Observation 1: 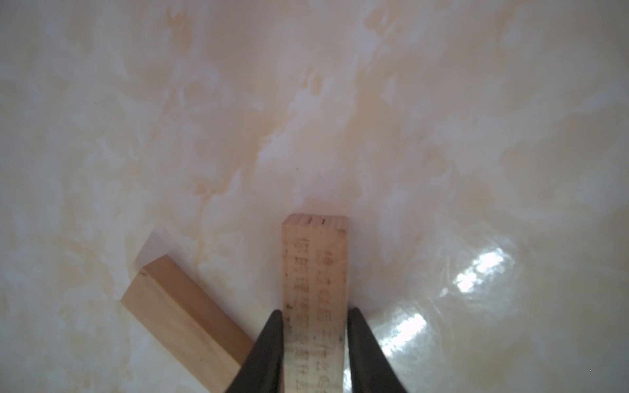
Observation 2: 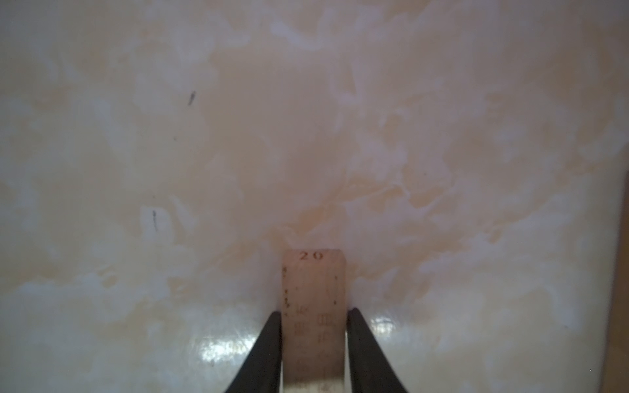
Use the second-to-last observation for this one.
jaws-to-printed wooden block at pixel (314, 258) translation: 0.0 inches right / 1.3 inches up / 0.0 inches back
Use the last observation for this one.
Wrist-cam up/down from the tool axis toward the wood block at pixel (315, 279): Up
